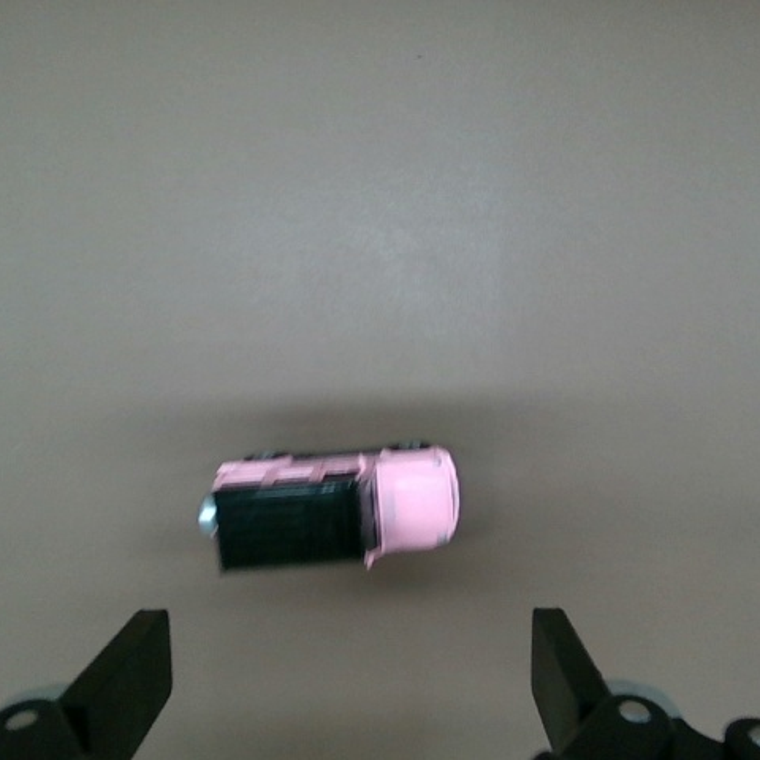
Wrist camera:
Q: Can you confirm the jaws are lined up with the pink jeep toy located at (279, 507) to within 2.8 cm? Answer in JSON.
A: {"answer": false}
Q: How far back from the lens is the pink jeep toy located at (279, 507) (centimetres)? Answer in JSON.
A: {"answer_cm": 29.4}
